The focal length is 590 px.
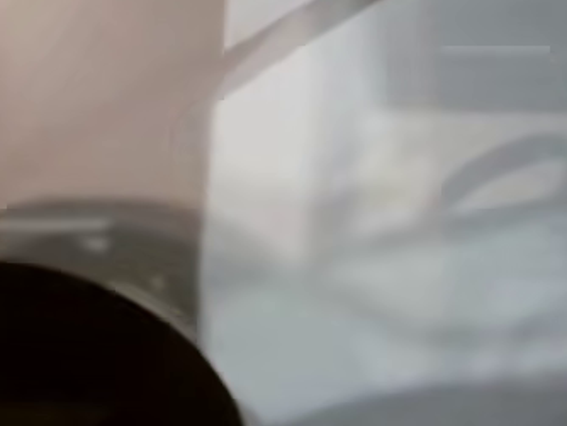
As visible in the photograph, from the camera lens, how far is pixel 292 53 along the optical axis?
0.106 meters

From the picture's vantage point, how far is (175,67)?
10.6 cm

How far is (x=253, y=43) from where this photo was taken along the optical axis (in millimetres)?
104

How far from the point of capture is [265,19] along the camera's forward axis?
0.337ft

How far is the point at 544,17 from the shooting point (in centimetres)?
10.5

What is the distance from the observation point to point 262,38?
0.342ft

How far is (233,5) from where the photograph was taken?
101mm

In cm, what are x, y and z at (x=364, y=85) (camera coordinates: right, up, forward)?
(1.5, 2.3, 10.9)

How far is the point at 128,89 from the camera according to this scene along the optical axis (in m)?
0.107

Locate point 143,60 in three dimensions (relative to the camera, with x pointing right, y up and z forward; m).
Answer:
(-0.026, 0.028, 0.105)

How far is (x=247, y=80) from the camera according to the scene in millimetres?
107
